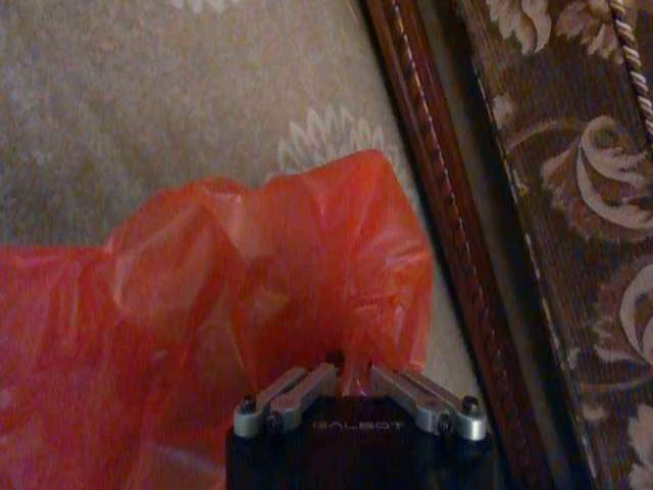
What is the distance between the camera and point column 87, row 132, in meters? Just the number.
0.402
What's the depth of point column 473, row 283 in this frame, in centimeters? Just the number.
69.3
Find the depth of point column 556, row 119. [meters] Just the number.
0.433
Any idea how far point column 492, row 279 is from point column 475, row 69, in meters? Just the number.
0.330
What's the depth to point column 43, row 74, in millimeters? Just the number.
381
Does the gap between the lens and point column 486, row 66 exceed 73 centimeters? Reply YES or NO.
NO.
